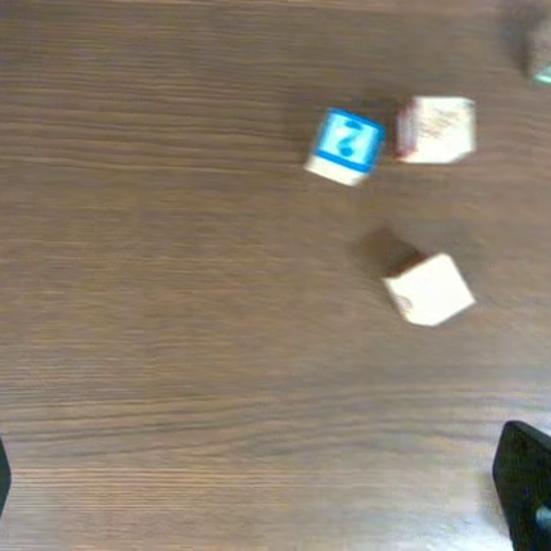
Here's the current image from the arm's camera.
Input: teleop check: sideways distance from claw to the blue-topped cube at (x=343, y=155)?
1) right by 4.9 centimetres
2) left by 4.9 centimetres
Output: 1
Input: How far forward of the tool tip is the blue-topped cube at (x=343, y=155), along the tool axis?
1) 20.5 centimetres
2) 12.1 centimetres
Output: 1
